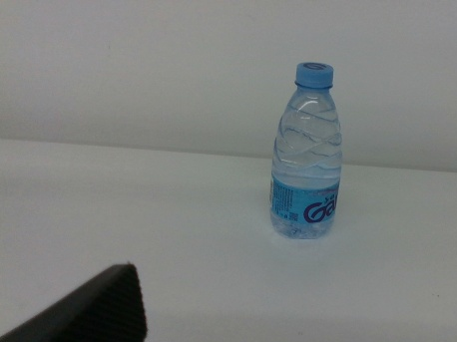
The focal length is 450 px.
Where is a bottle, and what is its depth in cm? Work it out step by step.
Location: (306, 154)
Endpoints: (300, 239), (316, 63)
Apparent size = √((316 - 300)² + (239 - 63)²) = 177 px
Physical size ≈ 16.1 cm
Distance = focal length · physical size / apparent size = 450 · 16.1 / 177 = 40.9 cm
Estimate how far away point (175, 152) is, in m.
0.60
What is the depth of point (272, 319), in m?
0.35
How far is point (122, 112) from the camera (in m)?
0.62
